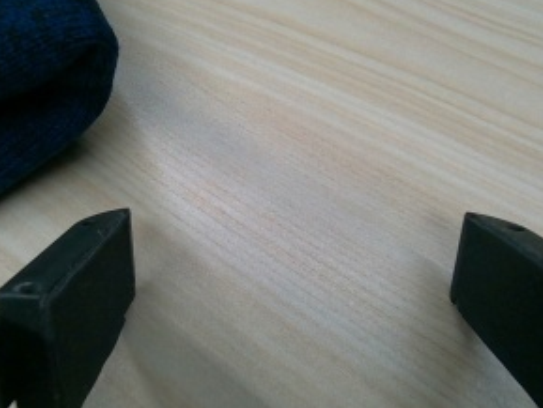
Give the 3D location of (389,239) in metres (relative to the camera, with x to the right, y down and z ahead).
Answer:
(0.032, 0.010, 0.113)

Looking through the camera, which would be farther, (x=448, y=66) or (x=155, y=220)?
(x=448, y=66)

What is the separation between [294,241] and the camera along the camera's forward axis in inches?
4.40

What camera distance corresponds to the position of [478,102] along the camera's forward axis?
0.451 ft

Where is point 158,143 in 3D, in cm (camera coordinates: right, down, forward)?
(-3.5, -1.9, 12.5)

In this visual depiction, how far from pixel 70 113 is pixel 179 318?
2.63 inches

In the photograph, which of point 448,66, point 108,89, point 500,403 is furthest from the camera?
point 448,66

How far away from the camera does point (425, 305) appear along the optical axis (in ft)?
0.345

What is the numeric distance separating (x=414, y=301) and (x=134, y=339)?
0.232ft

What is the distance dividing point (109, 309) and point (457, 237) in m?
0.091

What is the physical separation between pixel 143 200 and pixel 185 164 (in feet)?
0.054

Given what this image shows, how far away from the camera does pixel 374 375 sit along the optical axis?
9.7cm

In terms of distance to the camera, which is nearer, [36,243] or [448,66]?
[36,243]

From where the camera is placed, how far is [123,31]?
5.85 inches

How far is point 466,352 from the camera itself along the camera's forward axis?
0.100 meters

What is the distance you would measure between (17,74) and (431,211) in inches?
4.59

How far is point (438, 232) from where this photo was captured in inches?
4.52

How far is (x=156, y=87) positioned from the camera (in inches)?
5.36

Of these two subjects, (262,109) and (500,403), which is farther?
(262,109)

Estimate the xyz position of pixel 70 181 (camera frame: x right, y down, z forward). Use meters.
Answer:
(-0.060, -0.007, 0.118)

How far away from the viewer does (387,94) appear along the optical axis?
5.44 inches

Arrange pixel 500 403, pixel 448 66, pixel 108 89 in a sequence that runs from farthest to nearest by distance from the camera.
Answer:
pixel 448 66 → pixel 108 89 → pixel 500 403
